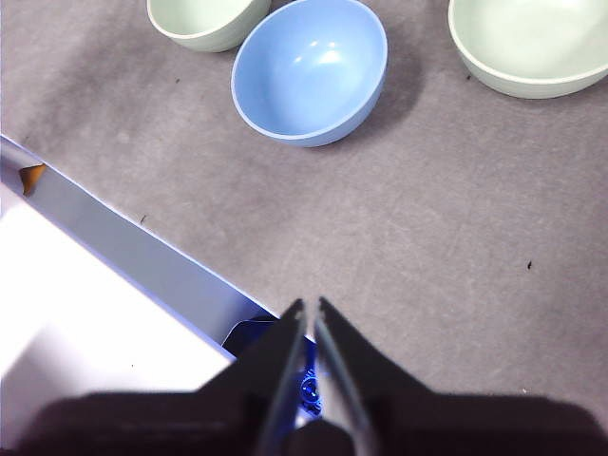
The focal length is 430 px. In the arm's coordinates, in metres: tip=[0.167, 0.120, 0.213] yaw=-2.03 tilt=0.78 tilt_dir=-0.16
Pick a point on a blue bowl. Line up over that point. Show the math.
Blue bowl: pixel (309, 70)
Going straight down, the gripper lands at: (386, 358)
Offset right in the image ≈ -0.059 m
Offset up in the image ≈ 0.268 m
Image right, in the arm's axes = (cos(yaw), sin(yaw)) = (cos(-2.03), sin(-2.03)) = (-0.443, -0.896)
Image up, in the arm's axes = (-sin(yaw), cos(yaw)) = (0.896, -0.443)
Move = offset right × image right + offset up × image up = -0.059 × (-0.443, -0.896) + 0.268 × (0.896, -0.443) = (0.266, -0.066) m
New position = tip + move = (0.167, 0.120) + (0.266, -0.066) = (0.433, 0.054) m
Distance to move = √(0.266² + (-0.066)²) = 0.274 m
Lined up before moving (within 0.02 m)? 0.274 ≥ 0.02, so no
